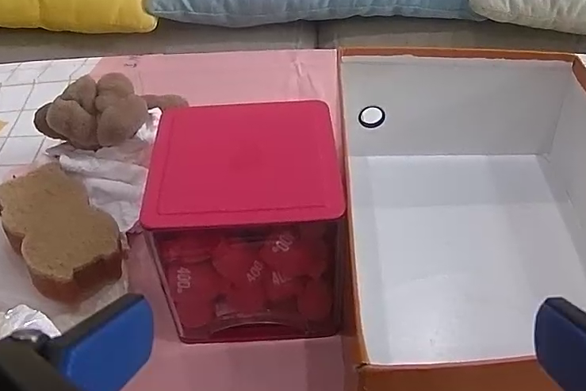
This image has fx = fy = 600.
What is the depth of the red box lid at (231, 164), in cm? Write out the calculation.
Real span ≈ 12.2 cm
Edges: (149, 169), (338, 159)
Span in the image = √((338 - 149)² + (169 - 159)²) = 189 px
Depth = focal length · real span / span in the image = 600 · 12.2 / 189 = 38.7 cm
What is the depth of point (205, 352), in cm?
40.3
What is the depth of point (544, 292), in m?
0.452
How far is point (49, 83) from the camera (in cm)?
66.8
